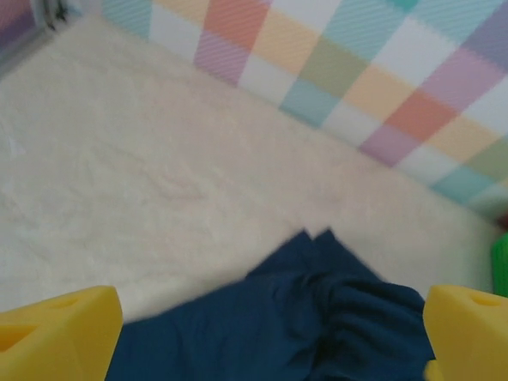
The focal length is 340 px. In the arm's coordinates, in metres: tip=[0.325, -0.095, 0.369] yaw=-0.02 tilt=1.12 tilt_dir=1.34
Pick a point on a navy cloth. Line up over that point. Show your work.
Navy cloth: at (311, 316)
Spot straight below the gripper: below the image
Error right in the image ≈ 0.188 m
Error up in the image ≈ 0.077 m
Image right, in the arm's axes = (cos(yaw), sin(yaw)) = (cos(-0.02), sin(-0.02)) = (1.000, -0.020)
Image up, in the arm's axes = (-sin(yaw), cos(yaw)) = (0.020, 1.000)
Move = error right * image right + error up * image up = 0.188 * (1.000, -0.020) + 0.077 * (0.020, 1.000) = (0.190, 0.073) m
Target = tip + move = (0.325, -0.095) + (0.190, 0.073) = (0.515, -0.022) m
Distance to move = sqrt(0.190^2 + 0.073^2) = 0.204 m
Lined up before the move (within 0.02 m)? 0.204 >= 0.02, so no
